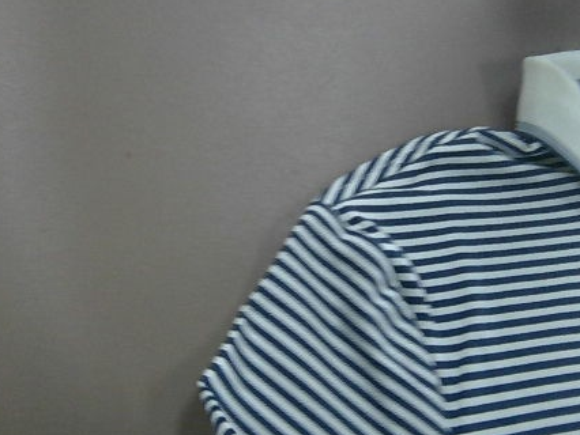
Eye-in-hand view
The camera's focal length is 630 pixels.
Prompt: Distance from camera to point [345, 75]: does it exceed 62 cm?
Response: no

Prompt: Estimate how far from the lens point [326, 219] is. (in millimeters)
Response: 258

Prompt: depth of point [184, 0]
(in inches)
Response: 11.8

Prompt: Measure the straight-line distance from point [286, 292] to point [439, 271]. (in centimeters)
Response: 6.9

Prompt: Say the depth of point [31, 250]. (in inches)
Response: 9.3

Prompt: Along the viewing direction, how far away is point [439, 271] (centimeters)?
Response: 27.0

